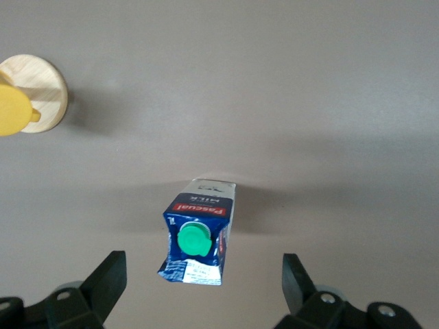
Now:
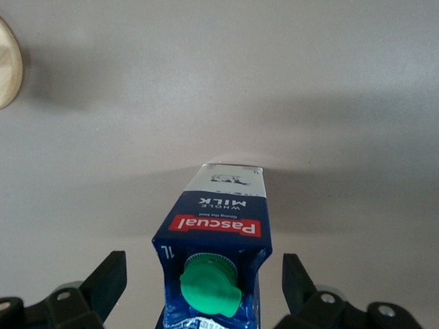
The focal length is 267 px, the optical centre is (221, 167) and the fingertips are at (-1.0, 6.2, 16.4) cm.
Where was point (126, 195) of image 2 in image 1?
[132, 199]
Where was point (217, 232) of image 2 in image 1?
[200, 212]
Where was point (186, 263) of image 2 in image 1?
[182, 227]
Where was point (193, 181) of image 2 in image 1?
[186, 188]
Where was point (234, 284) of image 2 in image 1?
[208, 238]
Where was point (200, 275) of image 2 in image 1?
[189, 233]
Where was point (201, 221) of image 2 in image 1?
[191, 206]
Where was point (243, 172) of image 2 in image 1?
[220, 185]
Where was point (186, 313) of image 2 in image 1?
[179, 258]
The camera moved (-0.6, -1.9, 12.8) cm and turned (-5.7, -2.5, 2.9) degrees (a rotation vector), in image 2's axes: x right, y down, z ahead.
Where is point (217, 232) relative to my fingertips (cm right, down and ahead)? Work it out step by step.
In image 1: (200, 212)
Lens distortion: small
With the camera's turn undone = (200, 212) rotated by (5.7, 2.5, -2.9) degrees = (213, 186)
Disparity in y = 186 - 232 = -46 px
Pixels from centre = 186 - 167 = 19 px
Depth = (focal length * move down - pixels from centre * move ahead) / disparity = (267 * (-1.9) - 19 * 12.8) / (-46) = (-507.3 - 243.2) / (-46) = -750.5 / (-46) = 16.3 cm
Right of the camera = (x - centre x) * depth / focal length = (217 - 221) * 16.3 / 267 = -0.2 cm
Down from the camera = (y - centre y) * depth / focal length = (232 - 167) * 16.3 / 267 = 4.0 cm
Offset = (right, down, depth) - fingertips = (-0.2, 4.0, 16.3) - (-1.0, 6.2, 16.4) = (0.8, -2.2, -0.1) cm
Between the fingers? no
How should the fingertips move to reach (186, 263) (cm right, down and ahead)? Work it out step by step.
In image 1: (182, 227)
Lens distortion: small
With the camera's turn undone = (182, 227) rotated by (5.7, 2.5, -2.9) degrees = (197, 201)
Disparity in y = 201 - 263 = -62 px
Pixels from centre = 201 - 167 = 34 px
Depth = (focal length * move down - pixels from centre * move ahead) / disparity = (267 * (-1.9) - 34 * 12.8) / (-62) = (-507.3 - 435.2) / (-62) = -942.5 / (-62) = 15.2 cm
Right of the camera = (x - centre x) * depth / focal length = (186 - 221) * 15.2 / 267 = -2.0 cm
Down from the camera = (y - centre y) * depth / focal length = (263 - 167) * 15.2 / 267 = 5.5 cm
Offset = (right, down, depth) - fingertips = (-2.0, 5.5, 15.2) - (-1.0, 6.2, 16.4) = (-1.0, -0.7, -1.2) cm
Between the fingers? yes
